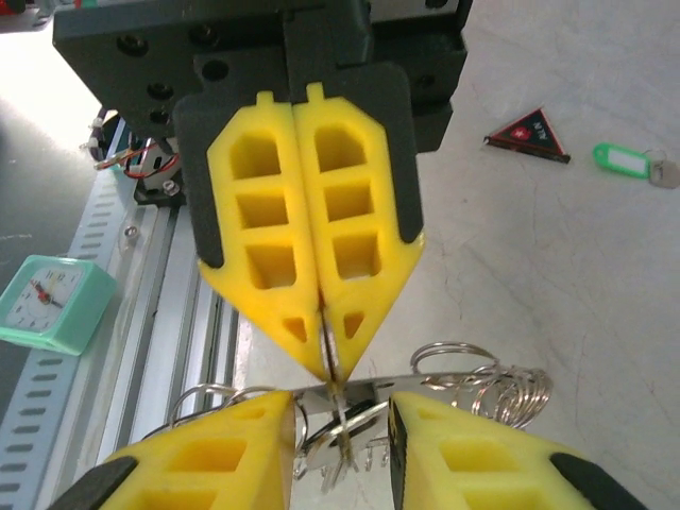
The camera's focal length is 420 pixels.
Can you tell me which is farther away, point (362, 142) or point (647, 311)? point (647, 311)
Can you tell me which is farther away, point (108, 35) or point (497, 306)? point (497, 306)
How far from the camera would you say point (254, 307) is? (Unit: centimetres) 9.0
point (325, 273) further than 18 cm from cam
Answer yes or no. No
